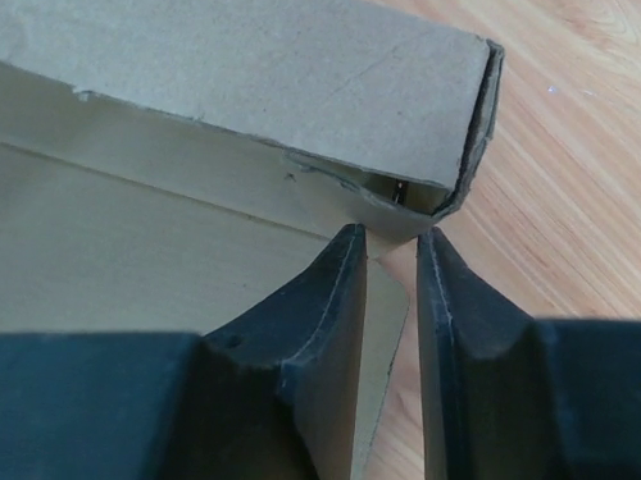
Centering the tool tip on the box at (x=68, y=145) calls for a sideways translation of 0.121 meters left.
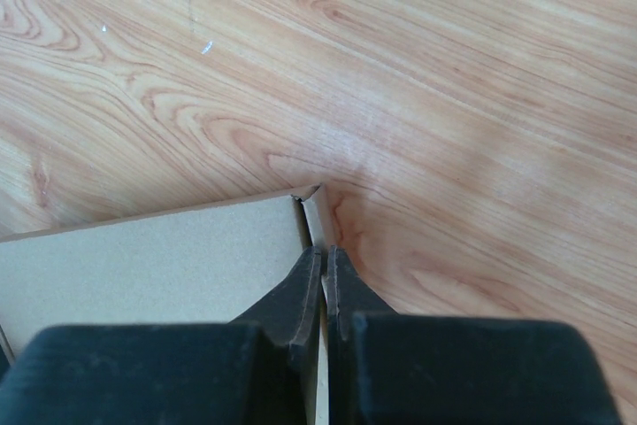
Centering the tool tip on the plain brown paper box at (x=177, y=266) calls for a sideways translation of 0.060 meters left.
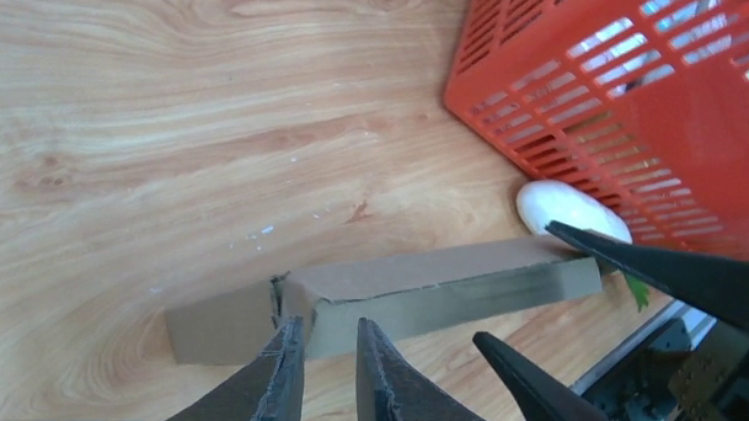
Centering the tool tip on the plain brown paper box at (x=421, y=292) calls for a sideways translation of 0.035 meters right.
